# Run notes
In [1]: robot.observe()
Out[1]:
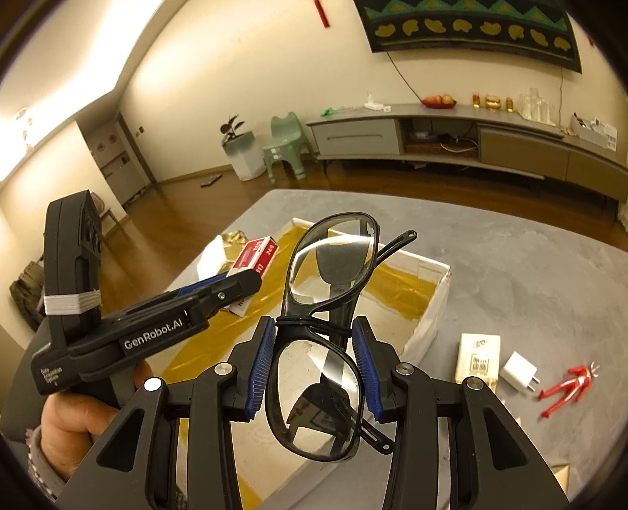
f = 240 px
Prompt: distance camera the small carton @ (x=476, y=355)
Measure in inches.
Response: 8.1

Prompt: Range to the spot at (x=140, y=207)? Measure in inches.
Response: 141.9

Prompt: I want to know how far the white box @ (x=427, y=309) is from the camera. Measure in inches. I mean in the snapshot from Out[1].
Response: 6.6

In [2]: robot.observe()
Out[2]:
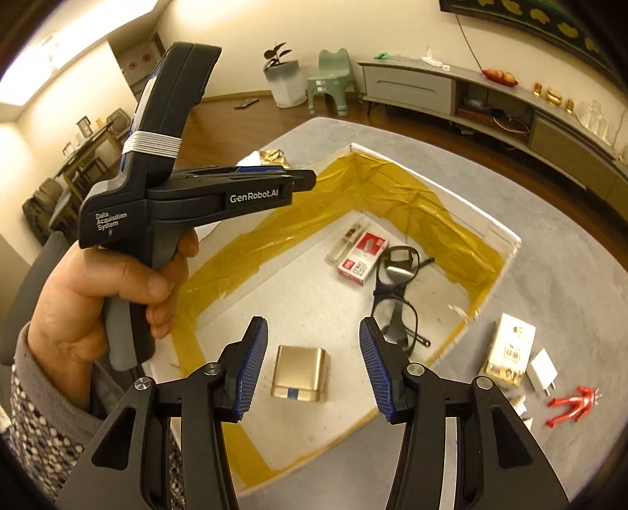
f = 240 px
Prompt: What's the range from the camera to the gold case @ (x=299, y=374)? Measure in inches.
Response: 8.0

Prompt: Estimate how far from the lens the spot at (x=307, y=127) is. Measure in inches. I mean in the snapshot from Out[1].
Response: 73.3

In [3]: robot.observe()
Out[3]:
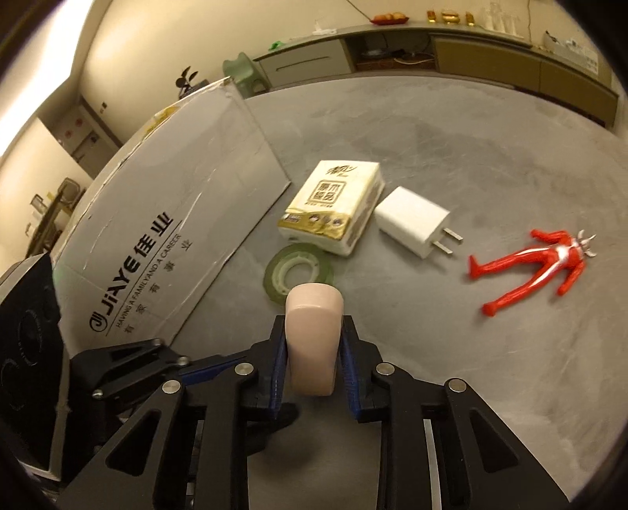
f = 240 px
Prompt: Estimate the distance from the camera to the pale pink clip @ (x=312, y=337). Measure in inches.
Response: 3.9

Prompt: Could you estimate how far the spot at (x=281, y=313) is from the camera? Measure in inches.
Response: 6.5

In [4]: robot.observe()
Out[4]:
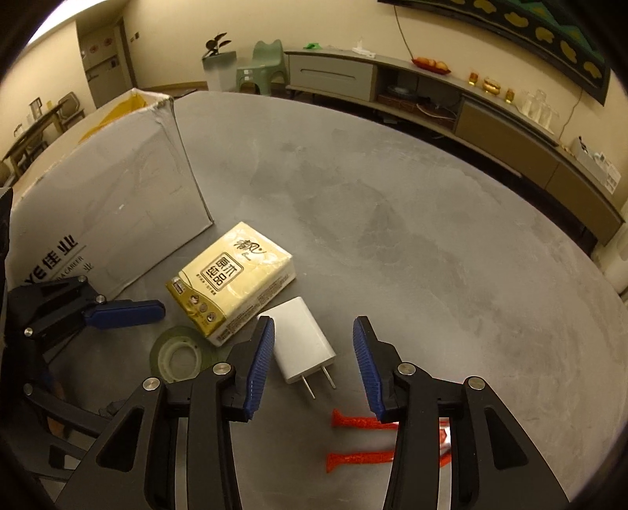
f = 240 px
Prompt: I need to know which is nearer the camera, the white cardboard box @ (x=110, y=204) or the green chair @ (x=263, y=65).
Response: white cardboard box

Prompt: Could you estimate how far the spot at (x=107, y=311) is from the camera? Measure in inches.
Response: 4.3

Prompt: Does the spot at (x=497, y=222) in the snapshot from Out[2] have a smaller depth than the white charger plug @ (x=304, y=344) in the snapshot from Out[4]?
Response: No.

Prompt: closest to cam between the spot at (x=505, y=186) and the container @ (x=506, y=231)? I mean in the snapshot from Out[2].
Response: container @ (x=506, y=231)

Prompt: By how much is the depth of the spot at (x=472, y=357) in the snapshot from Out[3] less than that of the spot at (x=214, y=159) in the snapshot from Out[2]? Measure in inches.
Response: 63.2

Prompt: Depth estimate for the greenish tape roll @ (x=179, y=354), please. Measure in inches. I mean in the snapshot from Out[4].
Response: 5.5

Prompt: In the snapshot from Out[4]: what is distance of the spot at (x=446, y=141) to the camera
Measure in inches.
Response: 45.3

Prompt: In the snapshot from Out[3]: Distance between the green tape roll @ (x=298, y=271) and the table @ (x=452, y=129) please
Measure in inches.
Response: 8.6

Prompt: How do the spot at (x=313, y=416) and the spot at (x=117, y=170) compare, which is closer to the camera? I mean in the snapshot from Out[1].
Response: spot at (x=313, y=416)

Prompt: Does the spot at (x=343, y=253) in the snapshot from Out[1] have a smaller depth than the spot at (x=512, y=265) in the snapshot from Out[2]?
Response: Yes.

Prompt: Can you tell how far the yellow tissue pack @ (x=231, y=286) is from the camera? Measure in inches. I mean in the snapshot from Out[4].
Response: 5.5

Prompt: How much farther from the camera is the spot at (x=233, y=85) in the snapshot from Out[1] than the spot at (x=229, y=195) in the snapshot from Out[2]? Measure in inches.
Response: 69.3

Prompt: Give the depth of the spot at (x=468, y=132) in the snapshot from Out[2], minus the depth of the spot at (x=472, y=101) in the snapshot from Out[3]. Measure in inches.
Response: 37.6

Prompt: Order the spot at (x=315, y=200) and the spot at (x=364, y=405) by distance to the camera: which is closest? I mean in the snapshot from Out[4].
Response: spot at (x=364, y=405)

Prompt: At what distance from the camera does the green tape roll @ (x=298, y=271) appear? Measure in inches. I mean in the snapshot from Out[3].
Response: 6.8

